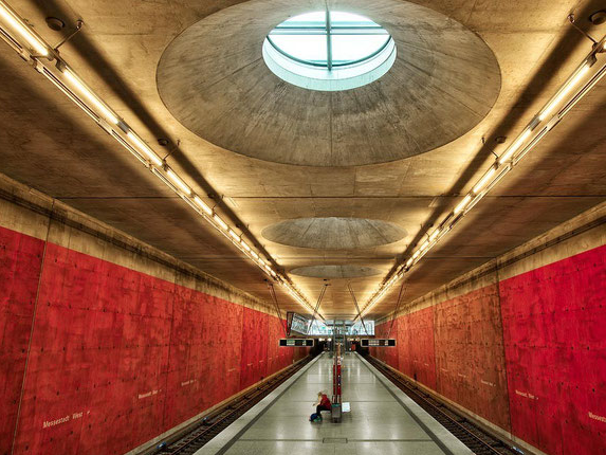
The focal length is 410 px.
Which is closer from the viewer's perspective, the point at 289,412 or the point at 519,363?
the point at 519,363

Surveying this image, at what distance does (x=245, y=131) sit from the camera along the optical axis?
22.7 feet

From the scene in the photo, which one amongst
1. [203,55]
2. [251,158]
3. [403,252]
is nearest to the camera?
[203,55]

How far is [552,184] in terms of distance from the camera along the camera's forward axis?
7.69 m

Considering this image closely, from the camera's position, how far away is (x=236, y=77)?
6.27 metres

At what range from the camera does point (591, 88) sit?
4371 millimetres

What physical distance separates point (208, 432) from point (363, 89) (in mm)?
13941

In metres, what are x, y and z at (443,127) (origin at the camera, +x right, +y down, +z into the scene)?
(2.22, -1.57, 6.27)

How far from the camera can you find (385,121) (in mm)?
6708

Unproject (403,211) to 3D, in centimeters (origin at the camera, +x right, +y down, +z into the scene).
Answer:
(243, -40, 972)

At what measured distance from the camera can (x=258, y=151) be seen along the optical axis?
7.06 metres

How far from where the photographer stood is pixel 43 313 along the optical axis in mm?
8812

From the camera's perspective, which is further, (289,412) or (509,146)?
(289,412)

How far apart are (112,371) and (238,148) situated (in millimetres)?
7645

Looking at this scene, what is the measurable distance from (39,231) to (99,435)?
5.36 meters

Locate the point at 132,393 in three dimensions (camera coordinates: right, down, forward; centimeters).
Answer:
(-481, 470, 1214)

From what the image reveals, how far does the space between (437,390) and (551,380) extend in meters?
13.4

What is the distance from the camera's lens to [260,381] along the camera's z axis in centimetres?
2962

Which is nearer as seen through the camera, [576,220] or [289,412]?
[576,220]

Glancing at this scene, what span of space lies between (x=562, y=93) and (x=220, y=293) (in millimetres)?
18293

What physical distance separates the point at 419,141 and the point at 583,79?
101 inches

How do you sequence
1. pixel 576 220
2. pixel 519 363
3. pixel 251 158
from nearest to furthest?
pixel 251 158 → pixel 576 220 → pixel 519 363

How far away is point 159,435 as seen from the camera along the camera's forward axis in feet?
44.9
